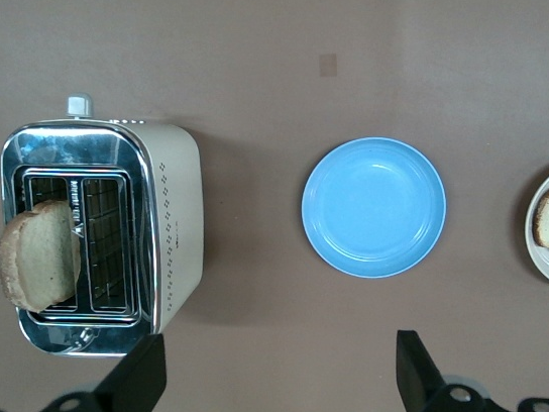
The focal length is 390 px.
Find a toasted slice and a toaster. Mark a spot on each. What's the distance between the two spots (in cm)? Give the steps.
Toasted slice: pixel (38, 251), depth ≈ 36.8 cm
Toaster: pixel (126, 174), depth ≈ 37.5 cm
Offset in the image plane ≈ 11.0 cm
Depth offset = 37.5 − 36.8 = 0.7 cm
Total distance = √(offset in the image plane² + depth offset²) = √(11.0² + 0.7²) = 11.0 cm
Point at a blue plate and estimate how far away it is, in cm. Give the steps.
Pixel: (372, 198)
Opposite edges: (302, 207), (445, 207)
Apparent size = 445 − 302 = 143 px
True size ≈ 19.9 cm
Depth = focal length × true size / apparent size = 390 × 19.9 / 143 = 54.3 cm
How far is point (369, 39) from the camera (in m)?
0.524
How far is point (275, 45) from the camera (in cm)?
52.7
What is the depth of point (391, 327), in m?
0.589
